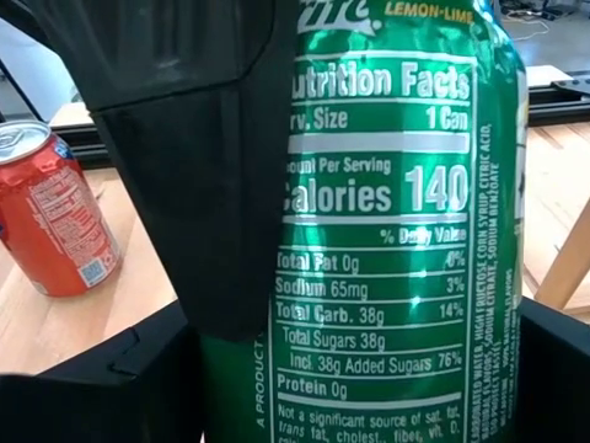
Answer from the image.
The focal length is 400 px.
If the image were flipped left-to-right, on which side of the red can near (20, 179) would the green Sprite can near (379, 364) be, right or left?
left
To reach the green Sprite can near (379, 364) starting at the red can near (20, 179), which would be the wrong way to move in the image, right or left?
left
